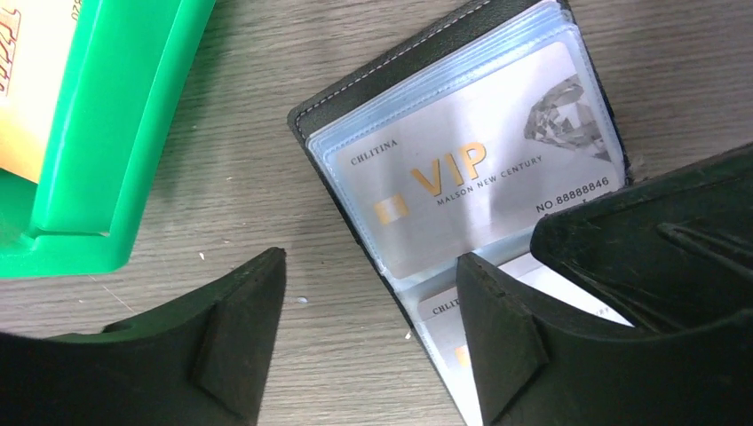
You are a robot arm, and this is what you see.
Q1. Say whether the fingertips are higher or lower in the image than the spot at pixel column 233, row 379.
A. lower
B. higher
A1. B

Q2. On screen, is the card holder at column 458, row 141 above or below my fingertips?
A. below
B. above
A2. B

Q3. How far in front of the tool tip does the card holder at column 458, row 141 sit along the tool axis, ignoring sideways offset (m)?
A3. 0.024m

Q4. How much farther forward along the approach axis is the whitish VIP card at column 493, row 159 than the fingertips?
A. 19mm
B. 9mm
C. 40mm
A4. A

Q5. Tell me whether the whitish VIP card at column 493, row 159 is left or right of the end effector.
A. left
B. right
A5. B

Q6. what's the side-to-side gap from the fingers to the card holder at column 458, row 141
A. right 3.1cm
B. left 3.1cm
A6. A

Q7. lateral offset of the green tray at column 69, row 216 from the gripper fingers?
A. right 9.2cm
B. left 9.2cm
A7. B

